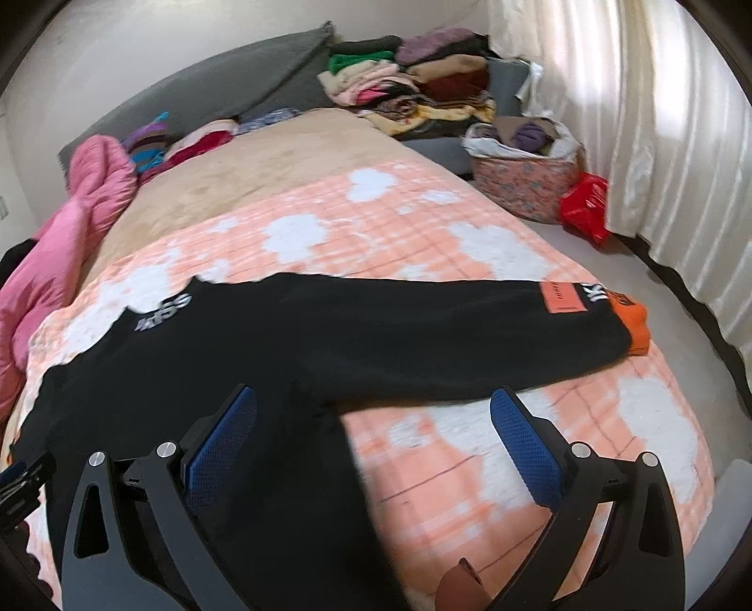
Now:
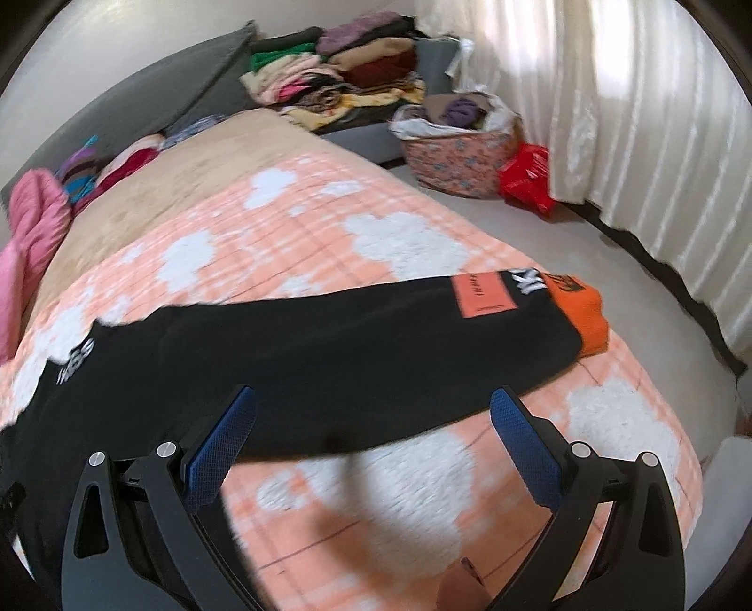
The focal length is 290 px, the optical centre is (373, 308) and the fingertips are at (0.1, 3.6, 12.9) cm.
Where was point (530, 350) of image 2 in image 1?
[595, 342]
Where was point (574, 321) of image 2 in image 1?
[626, 326]
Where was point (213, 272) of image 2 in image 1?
[329, 250]
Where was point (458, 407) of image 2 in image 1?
[541, 376]
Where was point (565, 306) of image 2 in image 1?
[621, 314]
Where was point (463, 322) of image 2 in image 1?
[548, 315]
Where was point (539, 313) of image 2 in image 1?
[602, 316]
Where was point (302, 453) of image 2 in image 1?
[429, 400]
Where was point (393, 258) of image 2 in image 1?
[492, 262]
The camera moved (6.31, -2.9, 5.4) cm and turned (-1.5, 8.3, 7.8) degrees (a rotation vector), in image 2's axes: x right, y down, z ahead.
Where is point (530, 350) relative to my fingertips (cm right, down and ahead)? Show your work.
Same point in image 1: (595, 342)
Lens distortion: too large to triangulate
Depth by eye ≈ 17.2 cm
Right of the camera ≈ 10.5 cm
Down from the camera ≈ 2.8 cm
Offset = (right, down, depth) - fingertips = (10.5, 2.8, 17.2) - (0.1, 3.6, 12.9) = (10.4, -0.8, 4.3) cm
Would the fingertips close on that exact spot? no
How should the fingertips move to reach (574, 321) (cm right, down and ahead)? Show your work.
Same point in image 1: (626, 326)
Lens distortion: too large to triangulate
Depth by eye ≈ 17.3 cm
Right of the camera ≈ 14.5 cm
Down from the camera ≈ 0.9 cm
Offset = (right, down, depth) - fingertips = (14.5, 0.9, 17.3) - (0.1, 3.6, 12.9) = (14.4, -2.7, 4.4) cm
Would the fingertips close on that exact spot? no
